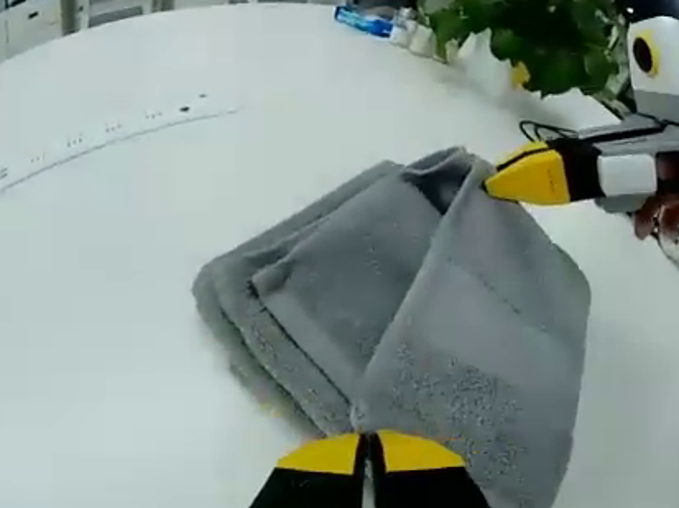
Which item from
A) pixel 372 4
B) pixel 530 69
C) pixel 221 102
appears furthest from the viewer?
pixel 372 4

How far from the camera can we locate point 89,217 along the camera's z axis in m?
0.20

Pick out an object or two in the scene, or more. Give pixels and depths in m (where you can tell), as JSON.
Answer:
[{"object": "potted plant", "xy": [526, 23], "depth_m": 0.403}, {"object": "white power strip", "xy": [101, 137], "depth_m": 0.258}, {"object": "grey towel", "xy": [428, 286], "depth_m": 0.145}, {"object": "white round table", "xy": [68, 319]}]

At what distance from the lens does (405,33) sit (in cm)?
60.7

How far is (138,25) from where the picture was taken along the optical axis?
0.53m

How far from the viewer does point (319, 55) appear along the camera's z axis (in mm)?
486

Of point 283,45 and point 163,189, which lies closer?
point 163,189

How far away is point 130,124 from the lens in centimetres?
27.7

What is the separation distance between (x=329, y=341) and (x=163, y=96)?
1.099 ft

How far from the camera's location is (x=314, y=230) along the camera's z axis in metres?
0.17

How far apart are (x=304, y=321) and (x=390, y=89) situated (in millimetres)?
393

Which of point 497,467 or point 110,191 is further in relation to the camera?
point 110,191

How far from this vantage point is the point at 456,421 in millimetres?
117

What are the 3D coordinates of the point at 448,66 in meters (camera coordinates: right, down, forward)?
(0.210, -0.391, 0.621)

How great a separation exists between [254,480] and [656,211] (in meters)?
0.26

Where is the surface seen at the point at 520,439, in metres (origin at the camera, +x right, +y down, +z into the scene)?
(0.070, 0.074, 0.111)

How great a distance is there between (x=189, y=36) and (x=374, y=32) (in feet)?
1.29

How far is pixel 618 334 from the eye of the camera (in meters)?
0.23
